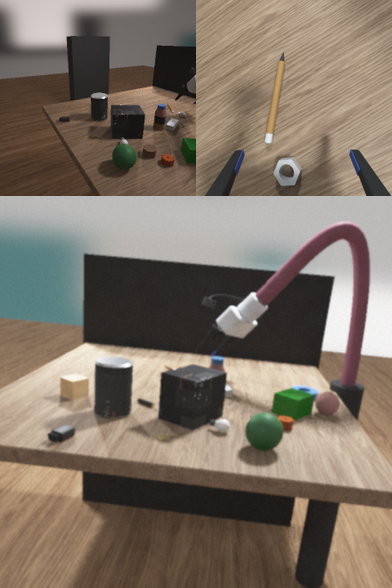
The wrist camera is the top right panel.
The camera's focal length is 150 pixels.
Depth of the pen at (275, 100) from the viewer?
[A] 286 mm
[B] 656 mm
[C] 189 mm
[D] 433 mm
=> C
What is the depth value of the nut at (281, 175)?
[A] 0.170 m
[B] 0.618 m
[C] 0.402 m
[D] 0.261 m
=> A
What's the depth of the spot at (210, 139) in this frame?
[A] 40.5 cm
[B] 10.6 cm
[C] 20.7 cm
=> C
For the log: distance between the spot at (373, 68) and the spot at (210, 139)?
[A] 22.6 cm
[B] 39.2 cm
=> A
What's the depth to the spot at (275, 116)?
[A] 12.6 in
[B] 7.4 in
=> B
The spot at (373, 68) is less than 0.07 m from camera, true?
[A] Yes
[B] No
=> B
